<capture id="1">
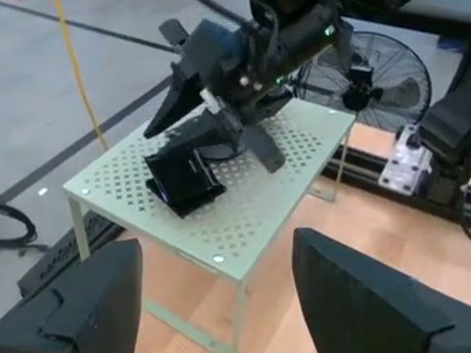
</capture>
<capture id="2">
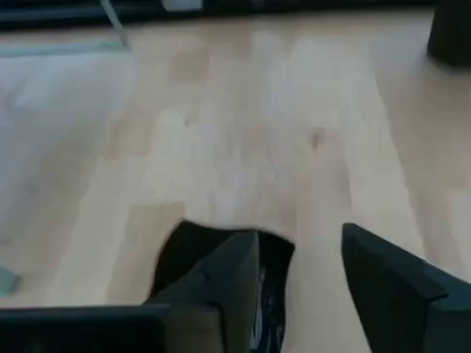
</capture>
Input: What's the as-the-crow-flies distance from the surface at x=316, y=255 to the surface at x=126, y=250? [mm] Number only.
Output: 148
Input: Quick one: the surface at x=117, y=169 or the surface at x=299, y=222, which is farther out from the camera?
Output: surface at x=117, y=169
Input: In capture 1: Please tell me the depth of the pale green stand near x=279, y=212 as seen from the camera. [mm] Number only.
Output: 464
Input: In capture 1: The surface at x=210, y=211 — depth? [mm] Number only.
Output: 460
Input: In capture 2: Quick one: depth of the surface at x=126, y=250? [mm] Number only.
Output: 259
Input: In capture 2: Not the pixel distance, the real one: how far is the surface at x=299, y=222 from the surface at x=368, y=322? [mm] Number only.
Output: 170
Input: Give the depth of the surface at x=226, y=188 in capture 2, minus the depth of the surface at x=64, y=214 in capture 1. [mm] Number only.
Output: -1518
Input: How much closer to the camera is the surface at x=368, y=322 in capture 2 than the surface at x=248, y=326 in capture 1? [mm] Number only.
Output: 453
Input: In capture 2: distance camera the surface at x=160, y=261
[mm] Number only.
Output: 249
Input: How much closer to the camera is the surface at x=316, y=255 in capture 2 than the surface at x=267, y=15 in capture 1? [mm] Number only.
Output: 155
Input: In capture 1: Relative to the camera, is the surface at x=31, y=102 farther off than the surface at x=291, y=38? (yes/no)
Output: yes
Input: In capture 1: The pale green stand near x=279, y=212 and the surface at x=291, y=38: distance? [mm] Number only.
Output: 174
